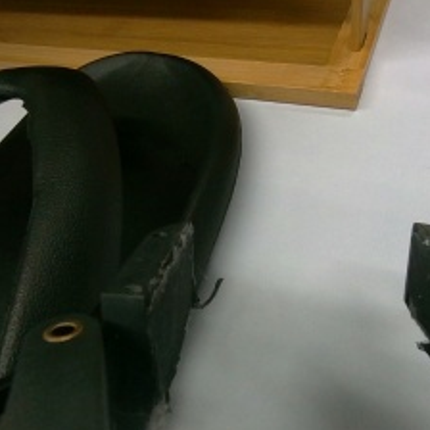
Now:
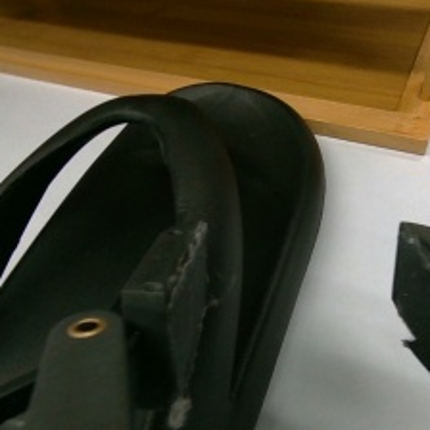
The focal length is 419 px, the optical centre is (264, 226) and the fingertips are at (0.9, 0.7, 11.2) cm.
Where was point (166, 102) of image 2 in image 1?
[41, 73]
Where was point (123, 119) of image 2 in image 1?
out of view
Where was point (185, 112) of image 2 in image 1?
[61, 81]
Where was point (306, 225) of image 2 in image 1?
[214, 196]
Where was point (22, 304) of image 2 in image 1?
out of view
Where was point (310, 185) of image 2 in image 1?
[221, 153]
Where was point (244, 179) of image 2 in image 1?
[153, 152]
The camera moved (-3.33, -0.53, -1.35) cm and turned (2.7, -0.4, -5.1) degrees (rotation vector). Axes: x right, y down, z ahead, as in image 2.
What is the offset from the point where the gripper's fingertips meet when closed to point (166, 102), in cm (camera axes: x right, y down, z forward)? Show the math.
In image 1: (41, 73)
Lens distortion: small
Corrected for the turn = (41, 73) rotated by (-2.7, 0.4, 5.1) degrees = (62, 77)
Parallax in x = 62 - 166 = -104 px
Pixels from centre = 62 - 264 = -202 px
Depth = (focal length * move right - pixels from centre * move ahead) / parallax = (419 * (-3.33) - (-202) * (-1.35)) / (-104) = (-1395.27 - 272.7) / (-104) = -1667.97 / (-104) = 16.0 cm
Right of the camera = (x - centre x) * depth / focal length = (166 - 264) * 16.0 / 419 = -3.7 cm
Down from the camera = (y - centre y) * depth / focal length = (102 - 226) * 16.0 / 419 = -4.7 cm
Offset = (right, down, depth) - fingertips = (-3.7, -4.7, 16.0) - (0.9, 0.7, 11.2) = (-4.6, -5.4, 4.8) cm
Is that point where the fingertips would close? no
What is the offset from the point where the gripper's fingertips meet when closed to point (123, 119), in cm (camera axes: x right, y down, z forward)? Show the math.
In image 1: out of view, so can't triangulate
Depth by eye ≈ 15.8 cm
Right of the camera = (x - centre x) * depth / focal length = (123 - 264) * 15.8 / 419 = -5.3 cm
Down from the camera = (y - centre y) * depth / focal length = (119 - 226) * 15.8 / 419 = -4.0 cm
Offset = (right, down, depth) - fingertips = (-5.3, -4.0, 15.8) - (0.9, 0.7, 11.2) = (-6.2, -4.7, 4.6) cm
Is that point where the fingertips would close? no
